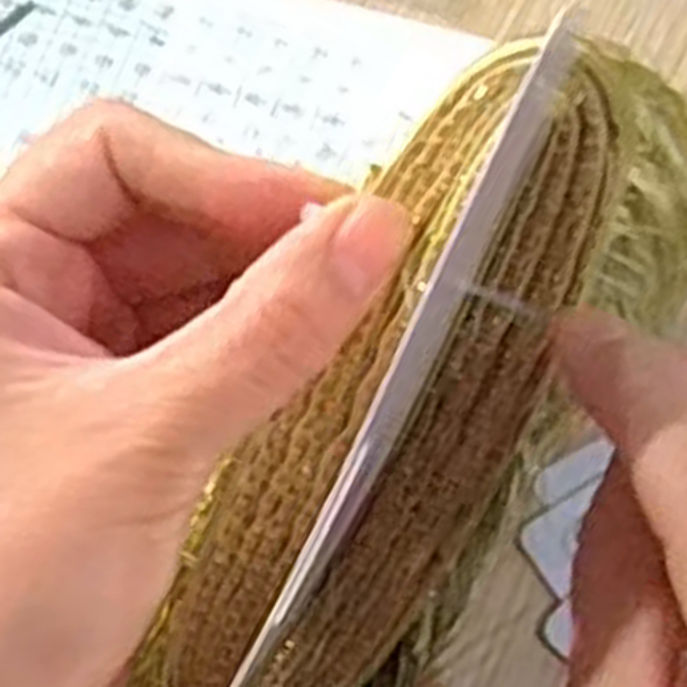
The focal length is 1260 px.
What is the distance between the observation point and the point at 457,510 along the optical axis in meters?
0.232

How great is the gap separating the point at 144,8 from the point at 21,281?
218mm

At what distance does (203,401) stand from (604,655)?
7.7 centimetres

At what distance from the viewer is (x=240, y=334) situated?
8.32 inches

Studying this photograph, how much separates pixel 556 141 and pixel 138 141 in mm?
74

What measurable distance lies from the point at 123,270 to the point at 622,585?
0.365 ft

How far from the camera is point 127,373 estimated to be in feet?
0.702

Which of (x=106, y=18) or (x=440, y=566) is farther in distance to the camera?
(x=106, y=18)

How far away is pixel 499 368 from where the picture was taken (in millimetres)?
224

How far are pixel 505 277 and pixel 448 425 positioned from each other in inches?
1.16

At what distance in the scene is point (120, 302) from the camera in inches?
9.69

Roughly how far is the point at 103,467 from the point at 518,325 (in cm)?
7.5

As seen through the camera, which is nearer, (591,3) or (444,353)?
(444,353)

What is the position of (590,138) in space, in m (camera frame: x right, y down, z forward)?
(0.040, -0.034, 0.210)

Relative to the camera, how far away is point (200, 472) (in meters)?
0.216

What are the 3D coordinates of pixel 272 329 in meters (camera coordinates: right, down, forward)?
(-0.012, -0.002, 0.212)

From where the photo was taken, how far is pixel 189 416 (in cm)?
21.1

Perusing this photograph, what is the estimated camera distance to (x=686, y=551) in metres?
0.178

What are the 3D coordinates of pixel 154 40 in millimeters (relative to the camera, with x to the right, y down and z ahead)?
(-62, -100, 411)

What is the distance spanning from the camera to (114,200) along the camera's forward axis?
0.746 ft
